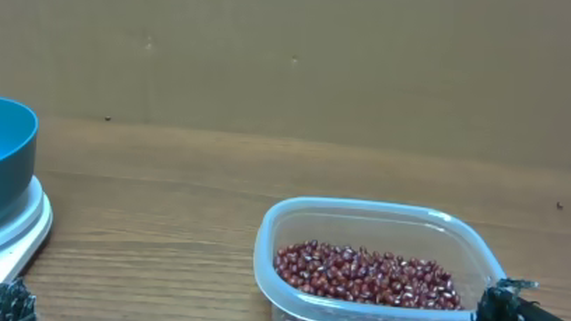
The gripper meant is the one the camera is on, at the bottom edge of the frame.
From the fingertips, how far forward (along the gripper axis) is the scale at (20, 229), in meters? About 0.220 meters along the axis.
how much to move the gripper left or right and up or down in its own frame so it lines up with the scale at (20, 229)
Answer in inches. Go 7.3 inches to the left and 5.4 inches down.
